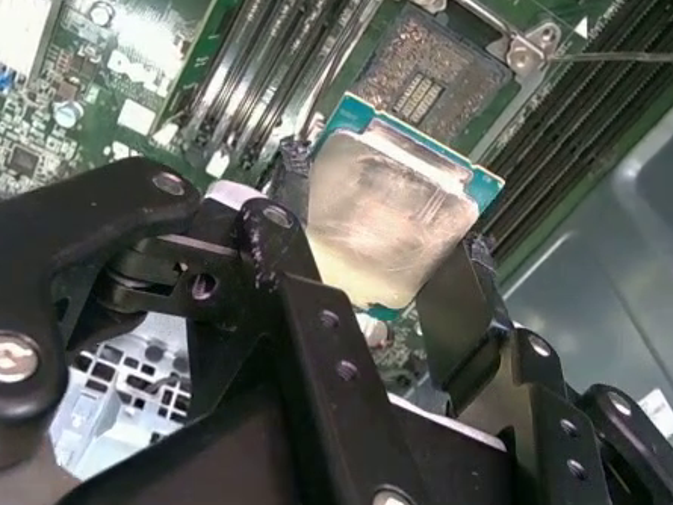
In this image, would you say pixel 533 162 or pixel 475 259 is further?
pixel 533 162

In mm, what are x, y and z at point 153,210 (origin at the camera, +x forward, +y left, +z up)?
(95, 29, 7)

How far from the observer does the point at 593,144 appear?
0.25m

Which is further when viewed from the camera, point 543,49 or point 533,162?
point 533,162

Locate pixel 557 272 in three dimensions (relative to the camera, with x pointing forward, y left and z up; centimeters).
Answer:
(26.6, -9.8, -0.9)

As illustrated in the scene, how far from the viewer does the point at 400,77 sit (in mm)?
236

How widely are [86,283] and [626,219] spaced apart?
0.718ft

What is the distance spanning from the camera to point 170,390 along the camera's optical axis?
1.077 ft

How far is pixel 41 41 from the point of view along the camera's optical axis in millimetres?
228

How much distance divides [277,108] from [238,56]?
0.03 metres

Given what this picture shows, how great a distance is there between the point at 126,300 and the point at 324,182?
58 mm

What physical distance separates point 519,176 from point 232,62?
0.13 meters

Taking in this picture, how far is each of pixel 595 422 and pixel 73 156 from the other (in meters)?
0.23

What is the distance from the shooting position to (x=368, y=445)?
6.8 centimetres

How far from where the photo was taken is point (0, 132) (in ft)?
0.84

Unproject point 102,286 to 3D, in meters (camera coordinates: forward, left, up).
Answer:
(0.096, 0.038, -0.005)

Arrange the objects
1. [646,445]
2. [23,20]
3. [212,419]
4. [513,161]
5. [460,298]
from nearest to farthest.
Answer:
1. [212,419]
2. [646,445]
3. [460,298]
4. [23,20]
5. [513,161]

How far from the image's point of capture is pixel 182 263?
0.10 m

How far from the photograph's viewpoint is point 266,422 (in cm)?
7.3

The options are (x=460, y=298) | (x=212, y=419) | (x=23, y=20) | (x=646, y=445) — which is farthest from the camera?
(x=23, y=20)

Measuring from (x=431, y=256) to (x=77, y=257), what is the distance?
9.3 cm

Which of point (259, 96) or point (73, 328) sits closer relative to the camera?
point (73, 328)

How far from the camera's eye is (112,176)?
3.83 inches
